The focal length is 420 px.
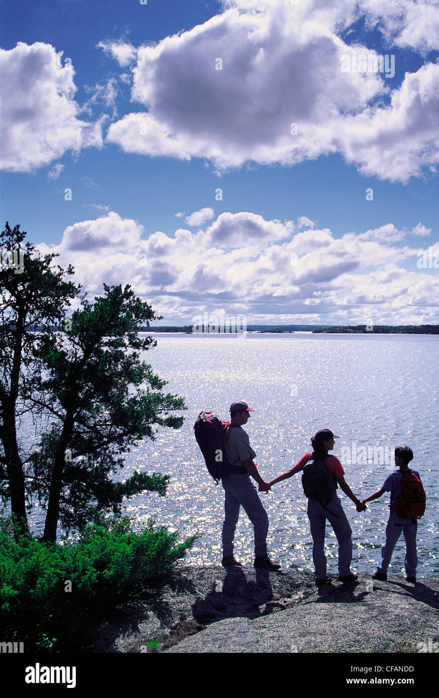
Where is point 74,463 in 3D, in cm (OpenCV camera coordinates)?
(-513, 405, 1472)

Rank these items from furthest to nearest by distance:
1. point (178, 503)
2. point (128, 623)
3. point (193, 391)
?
point (193, 391) > point (178, 503) > point (128, 623)

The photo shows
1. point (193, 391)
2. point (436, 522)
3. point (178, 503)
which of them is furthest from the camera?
point (193, 391)

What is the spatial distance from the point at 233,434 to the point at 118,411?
7.34 m

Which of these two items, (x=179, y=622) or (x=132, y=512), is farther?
(x=132, y=512)

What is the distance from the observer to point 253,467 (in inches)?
279

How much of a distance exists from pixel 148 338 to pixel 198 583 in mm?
8351

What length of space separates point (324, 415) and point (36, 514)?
32.7 m

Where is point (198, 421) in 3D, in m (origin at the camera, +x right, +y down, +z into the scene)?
(-0.39, 1.32, 7.57)

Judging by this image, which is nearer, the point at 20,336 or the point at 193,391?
the point at 20,336

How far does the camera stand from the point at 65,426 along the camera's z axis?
13031 mm

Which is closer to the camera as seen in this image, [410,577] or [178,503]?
[410,577]

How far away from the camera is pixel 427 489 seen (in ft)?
70.2

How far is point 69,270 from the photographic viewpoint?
13984mm

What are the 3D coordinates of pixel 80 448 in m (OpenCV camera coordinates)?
(-4.64, 3.33, 13.88)

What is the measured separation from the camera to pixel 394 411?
152 feet

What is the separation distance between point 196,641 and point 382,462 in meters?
24.7

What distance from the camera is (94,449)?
1409 centimetres

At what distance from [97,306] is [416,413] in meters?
41.7

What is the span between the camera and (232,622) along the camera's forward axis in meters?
5.79

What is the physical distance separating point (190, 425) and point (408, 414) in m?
23.5

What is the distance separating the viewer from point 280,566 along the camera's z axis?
7.64m
